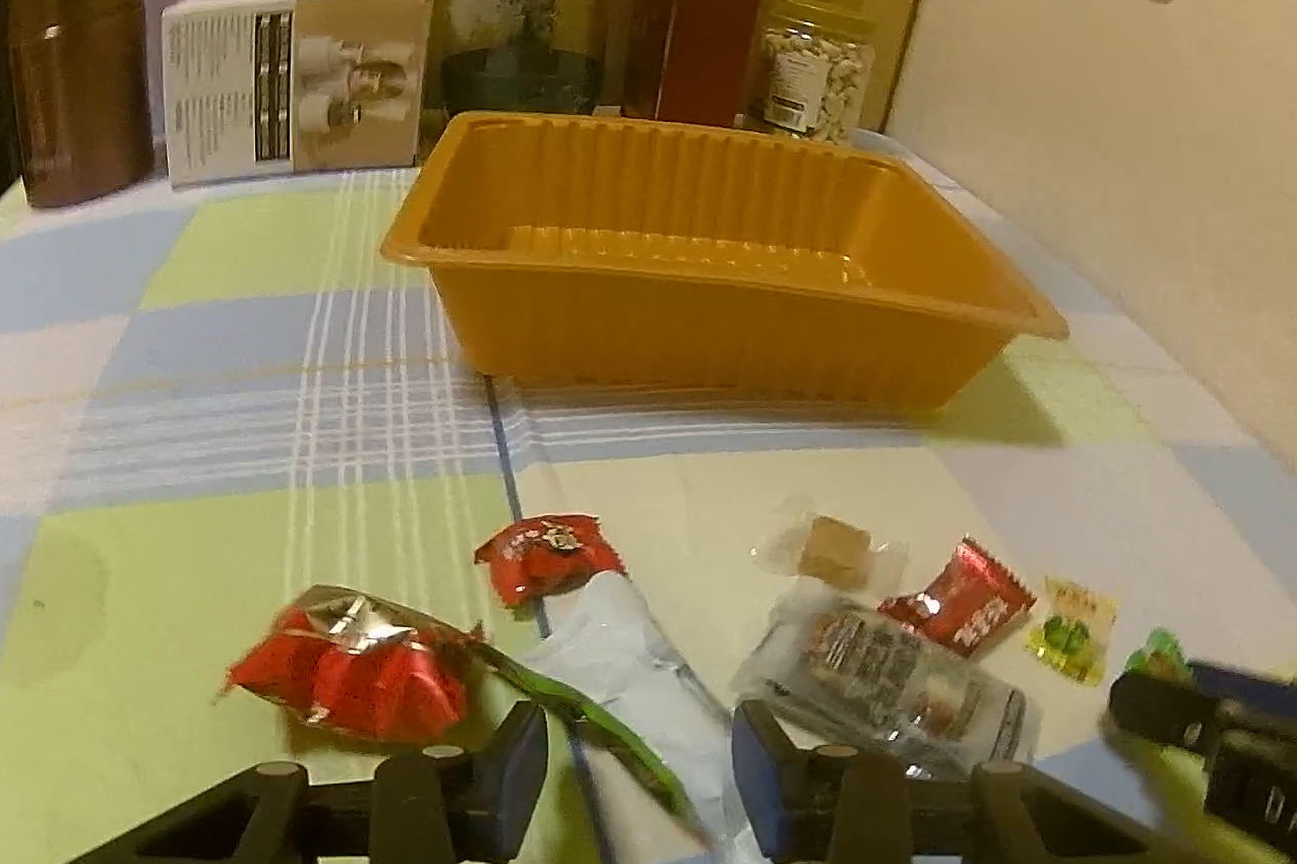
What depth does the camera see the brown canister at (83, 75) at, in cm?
34.7
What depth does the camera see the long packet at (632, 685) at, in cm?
19.9
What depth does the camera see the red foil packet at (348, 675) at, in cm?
17.1
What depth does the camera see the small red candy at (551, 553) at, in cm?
22.6
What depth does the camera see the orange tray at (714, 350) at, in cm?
29.0
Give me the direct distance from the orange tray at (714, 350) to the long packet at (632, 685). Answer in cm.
14.8
